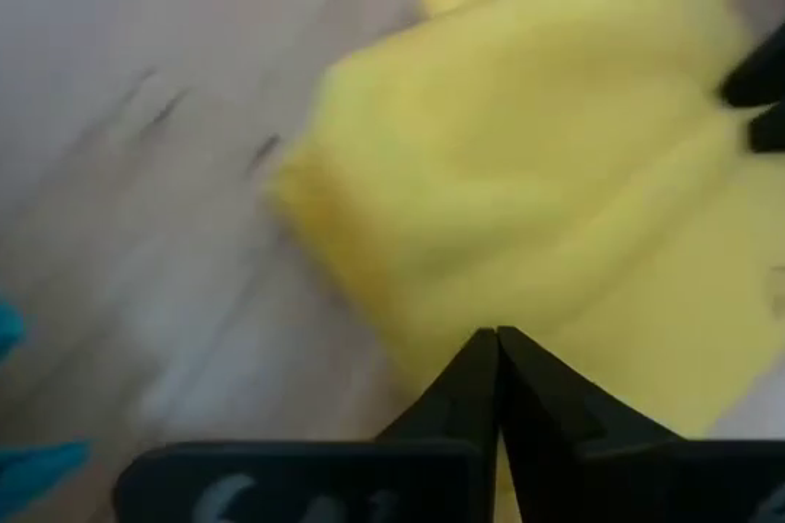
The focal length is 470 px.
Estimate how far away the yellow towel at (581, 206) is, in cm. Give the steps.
True size: about 14.4 cm
Endpoints: (407, 32), (753, 378)
Size in pixels = sqrt((753 - 407)^2 + (378 - 32)^2) = 489 px
Distance = focal length * true size / size in pixels = 470 * 14.4 / 489 = 13.8 cm
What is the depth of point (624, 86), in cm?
15.1
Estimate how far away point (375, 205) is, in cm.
11.9
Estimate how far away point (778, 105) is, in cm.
14.8
